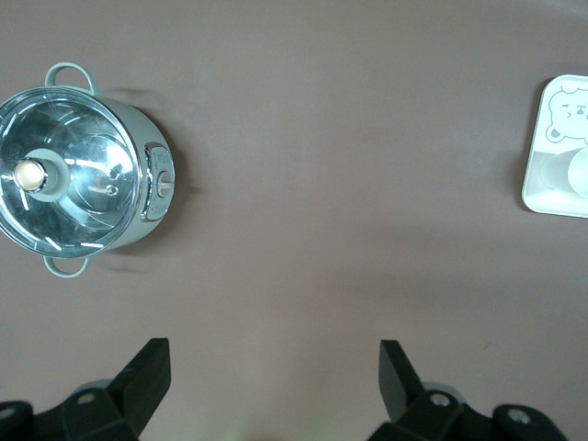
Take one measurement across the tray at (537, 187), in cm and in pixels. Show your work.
True size ≈ 21.9 cm
Opposite edges: (554, 78), (554, 214)
Size in the image = 214 - 78 = 136 px
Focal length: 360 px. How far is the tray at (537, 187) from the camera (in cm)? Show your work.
Depth = focal length × true size / size in the image = 360 × 21.9 / 136 = 58.0 cm
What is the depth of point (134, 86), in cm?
61.1
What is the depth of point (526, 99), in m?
0.578
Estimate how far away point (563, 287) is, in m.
0.617
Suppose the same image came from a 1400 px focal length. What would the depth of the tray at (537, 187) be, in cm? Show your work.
Depth = focal length × true size / size in the image = 1400 × 21.9 / 136 = 225.4 cm
